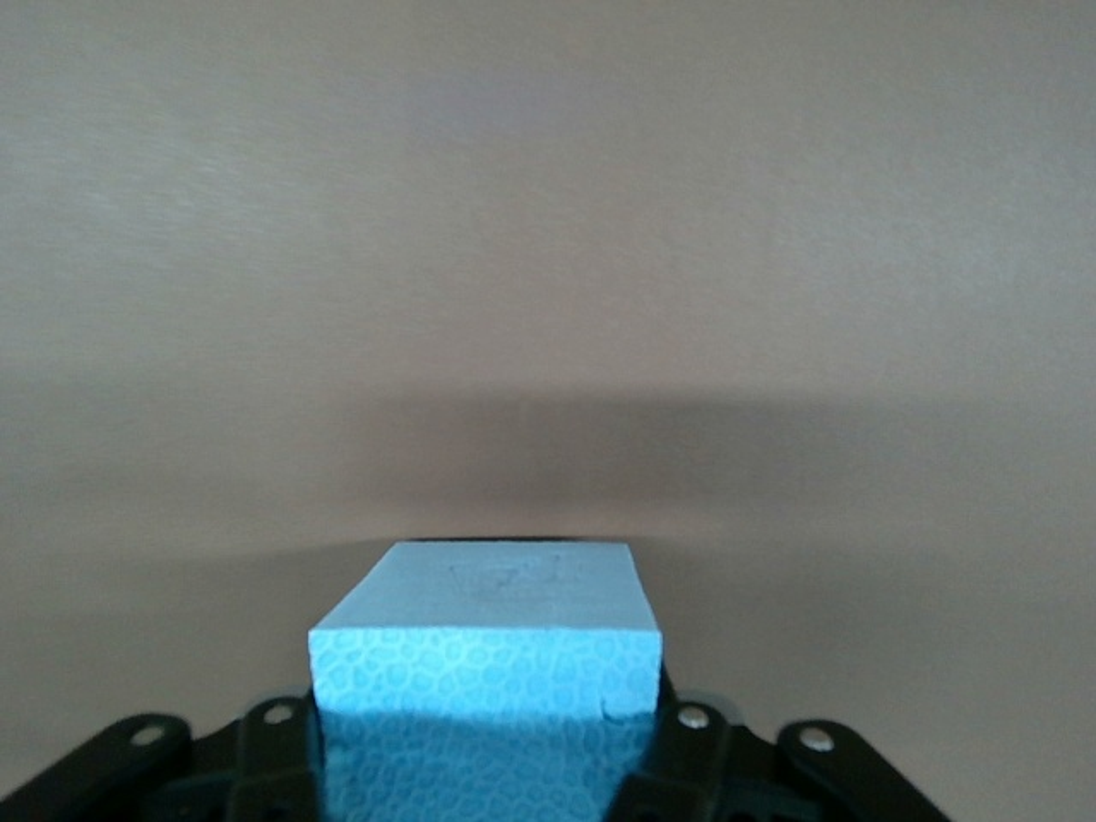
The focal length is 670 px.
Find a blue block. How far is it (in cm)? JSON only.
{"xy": [485, 672], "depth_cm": 11.6}
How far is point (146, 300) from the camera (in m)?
0.161
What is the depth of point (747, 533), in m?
0.186
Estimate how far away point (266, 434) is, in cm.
16.8
